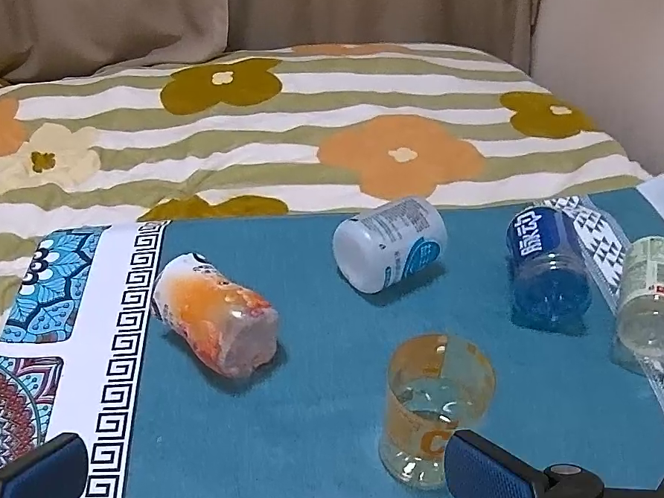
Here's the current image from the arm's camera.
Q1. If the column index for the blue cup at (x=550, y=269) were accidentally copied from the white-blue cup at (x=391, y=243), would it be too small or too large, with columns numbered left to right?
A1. too small

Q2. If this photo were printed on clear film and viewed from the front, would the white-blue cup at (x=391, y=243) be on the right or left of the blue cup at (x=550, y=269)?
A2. left

